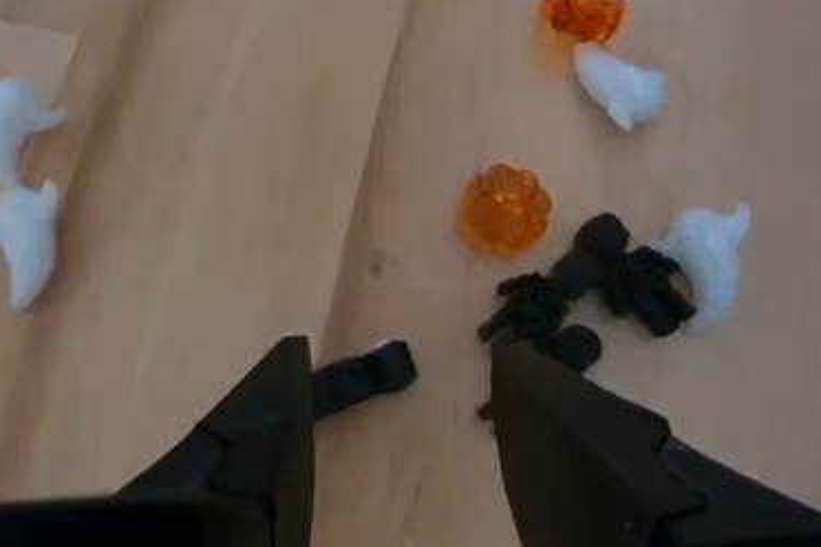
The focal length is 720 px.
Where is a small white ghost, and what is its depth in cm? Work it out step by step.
Position in the image: (18, 228)
Edge pixels: (20, 188), (20, 309)
Span in pixels = 309 - 188 = 121 px
Actual span ≈ 3.2 cm
Depth = focal length * actual span / span in pixels = 720 * 3.2 / 121 = 19.0 cm
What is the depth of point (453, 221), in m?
0.194
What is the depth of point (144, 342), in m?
0.186
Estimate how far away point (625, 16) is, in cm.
21.0
